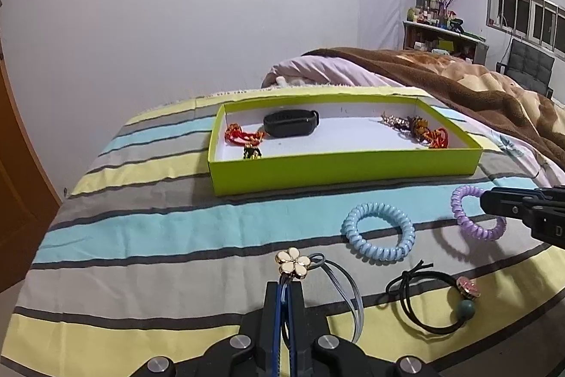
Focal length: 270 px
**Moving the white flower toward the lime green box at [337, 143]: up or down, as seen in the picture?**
up

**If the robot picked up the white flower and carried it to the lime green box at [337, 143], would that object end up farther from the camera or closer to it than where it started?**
farther

